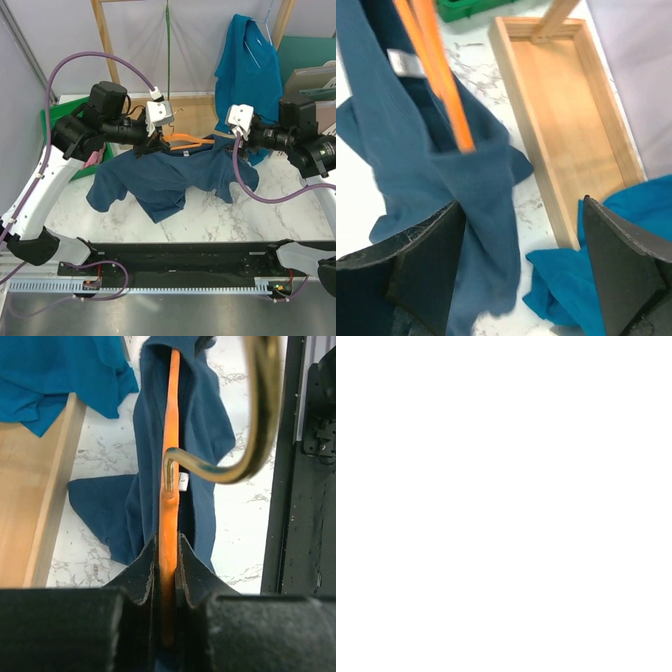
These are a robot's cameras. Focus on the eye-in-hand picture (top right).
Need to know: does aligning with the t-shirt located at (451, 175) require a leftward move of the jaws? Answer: Yes
